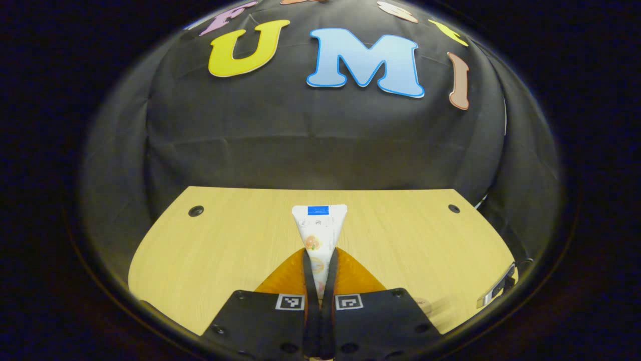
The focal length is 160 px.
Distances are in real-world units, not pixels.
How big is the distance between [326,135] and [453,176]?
660 millimetres

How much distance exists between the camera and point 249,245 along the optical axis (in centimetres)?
30.1

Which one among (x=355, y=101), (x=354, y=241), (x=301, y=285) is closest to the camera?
(x=301, y=285)

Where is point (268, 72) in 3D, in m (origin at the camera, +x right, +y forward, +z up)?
(-0.169, 0.379, 0.402)

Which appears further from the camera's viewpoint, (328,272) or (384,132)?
(384,132)

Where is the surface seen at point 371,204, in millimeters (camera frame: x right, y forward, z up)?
(163, 481, -82)

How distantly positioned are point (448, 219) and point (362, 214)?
31.8cm

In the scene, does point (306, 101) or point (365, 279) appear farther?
point (306, 101)

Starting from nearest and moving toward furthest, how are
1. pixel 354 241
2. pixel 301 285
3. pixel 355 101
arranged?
pixel 301 285, pixel 354 241, pixel 355 101

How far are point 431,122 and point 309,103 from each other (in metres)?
0.463

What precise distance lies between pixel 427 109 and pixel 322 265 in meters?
0.642

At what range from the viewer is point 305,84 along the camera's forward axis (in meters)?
0.414

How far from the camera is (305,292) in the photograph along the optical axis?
7.3 centimetres

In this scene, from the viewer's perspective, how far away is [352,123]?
1.575 feet

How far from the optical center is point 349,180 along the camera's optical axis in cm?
58.5

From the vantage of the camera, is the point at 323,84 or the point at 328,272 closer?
the point at 328,272

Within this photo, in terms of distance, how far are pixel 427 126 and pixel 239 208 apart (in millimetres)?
734

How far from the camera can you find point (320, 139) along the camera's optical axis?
0.510 m

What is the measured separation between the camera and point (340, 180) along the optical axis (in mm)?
586

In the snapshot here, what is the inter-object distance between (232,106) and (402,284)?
2.398ft

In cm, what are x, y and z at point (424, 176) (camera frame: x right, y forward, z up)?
(44.9, 58.2, 2.6)

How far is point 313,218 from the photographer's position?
0.451 ft

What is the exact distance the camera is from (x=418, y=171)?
570mm
